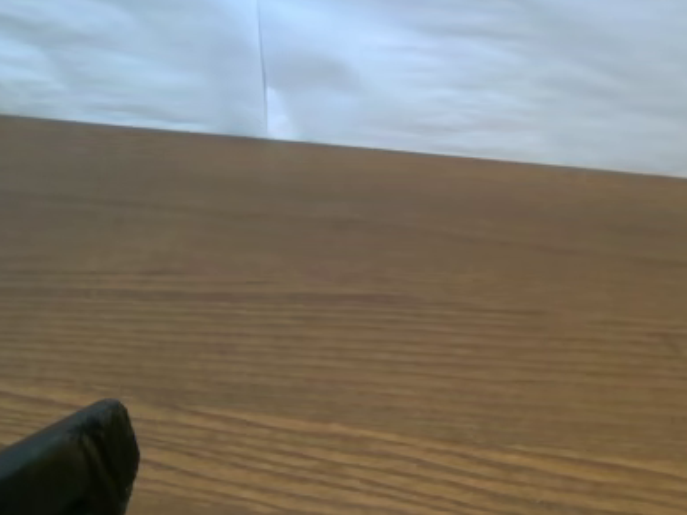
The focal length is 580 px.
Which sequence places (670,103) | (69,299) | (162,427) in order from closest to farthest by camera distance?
(162,427) → (69,299) → (670,103)

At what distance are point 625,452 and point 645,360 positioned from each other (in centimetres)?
8.2

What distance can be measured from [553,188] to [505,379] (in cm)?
28.2

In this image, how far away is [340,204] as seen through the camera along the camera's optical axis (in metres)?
0.539

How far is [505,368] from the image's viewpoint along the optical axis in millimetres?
355

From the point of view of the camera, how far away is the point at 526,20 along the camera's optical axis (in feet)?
1.748

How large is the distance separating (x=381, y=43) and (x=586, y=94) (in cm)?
21.3

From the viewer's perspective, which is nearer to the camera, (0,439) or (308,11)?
(0,439)

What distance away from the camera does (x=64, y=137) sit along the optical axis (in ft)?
2.198

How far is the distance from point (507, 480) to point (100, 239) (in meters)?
0.365

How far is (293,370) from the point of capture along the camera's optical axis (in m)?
0.359

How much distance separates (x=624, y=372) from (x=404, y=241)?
202mm

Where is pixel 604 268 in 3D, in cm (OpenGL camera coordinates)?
(21.0, -0.9, -44.4)

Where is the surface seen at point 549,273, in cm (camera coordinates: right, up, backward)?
(16.3, -1.3, -44.1)

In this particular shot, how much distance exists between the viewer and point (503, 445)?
1.007 feet

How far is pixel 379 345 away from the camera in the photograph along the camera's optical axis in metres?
0.375

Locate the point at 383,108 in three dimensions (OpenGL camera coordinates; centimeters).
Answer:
(4.4, 15.9, -61.7)

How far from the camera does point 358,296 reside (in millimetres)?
421

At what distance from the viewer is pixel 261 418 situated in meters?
0.329

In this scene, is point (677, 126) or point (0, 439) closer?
point (0, 439)

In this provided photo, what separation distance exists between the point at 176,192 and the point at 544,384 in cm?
37.8

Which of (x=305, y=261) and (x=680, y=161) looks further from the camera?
(x=680, y=161)

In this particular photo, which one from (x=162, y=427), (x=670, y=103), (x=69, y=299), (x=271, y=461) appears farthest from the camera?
(x=670, y=103)
